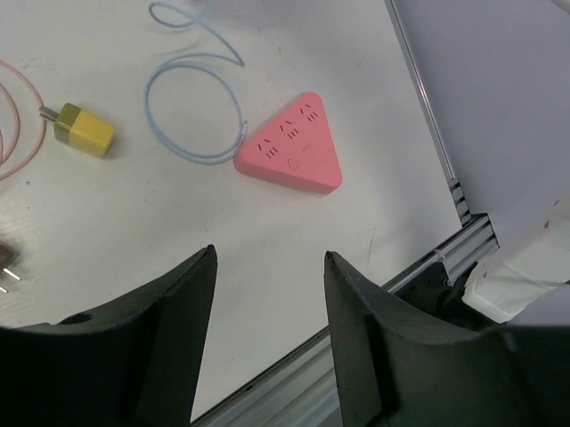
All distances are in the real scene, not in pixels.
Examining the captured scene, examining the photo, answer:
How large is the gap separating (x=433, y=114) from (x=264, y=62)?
377 mm

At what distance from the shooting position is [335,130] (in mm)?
515

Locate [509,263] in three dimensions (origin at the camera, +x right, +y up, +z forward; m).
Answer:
(0.227, -0.048, 0.346)

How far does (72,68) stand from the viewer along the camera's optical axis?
344 mm

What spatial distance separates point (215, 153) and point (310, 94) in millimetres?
152

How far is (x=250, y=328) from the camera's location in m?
0.41

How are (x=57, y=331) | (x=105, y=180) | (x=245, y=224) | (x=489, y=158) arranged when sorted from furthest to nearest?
(x=489, y=158), (x=245, y=224), (x=105, y=180), (x=57, y=331)

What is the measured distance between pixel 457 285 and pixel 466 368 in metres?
0.46

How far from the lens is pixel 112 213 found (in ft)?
1.14

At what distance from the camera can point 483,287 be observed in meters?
0.39

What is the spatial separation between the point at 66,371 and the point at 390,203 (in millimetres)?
548

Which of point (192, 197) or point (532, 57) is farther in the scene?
point (532, 57)

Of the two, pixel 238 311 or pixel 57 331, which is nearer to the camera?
pixel 57 331

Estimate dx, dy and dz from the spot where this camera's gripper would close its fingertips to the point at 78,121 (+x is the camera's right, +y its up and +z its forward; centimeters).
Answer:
(-17.5, 10.1, 15.5)

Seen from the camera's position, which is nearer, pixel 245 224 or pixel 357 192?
pixel 245 224

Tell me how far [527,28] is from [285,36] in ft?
1.24

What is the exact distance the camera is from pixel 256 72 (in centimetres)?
45.7

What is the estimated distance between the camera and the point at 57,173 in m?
0.33

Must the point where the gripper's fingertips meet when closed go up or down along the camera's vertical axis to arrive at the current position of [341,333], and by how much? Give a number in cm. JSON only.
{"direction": "down", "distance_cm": 1.8}

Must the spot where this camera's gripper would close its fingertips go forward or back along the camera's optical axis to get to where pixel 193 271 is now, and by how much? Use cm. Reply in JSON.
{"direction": "back", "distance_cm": 3.6}

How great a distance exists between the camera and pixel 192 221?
389 mm

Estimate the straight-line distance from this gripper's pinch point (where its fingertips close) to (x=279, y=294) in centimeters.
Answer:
29.5

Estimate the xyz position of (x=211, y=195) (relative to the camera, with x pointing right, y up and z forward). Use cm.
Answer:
(-8.3, 2.4, 40.4)

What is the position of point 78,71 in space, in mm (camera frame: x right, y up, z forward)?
(-206, 145, 347)

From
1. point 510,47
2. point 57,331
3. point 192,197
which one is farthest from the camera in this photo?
point 510,47

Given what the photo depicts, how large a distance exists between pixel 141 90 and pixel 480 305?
1.488 feet

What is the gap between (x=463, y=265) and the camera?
0.64 m
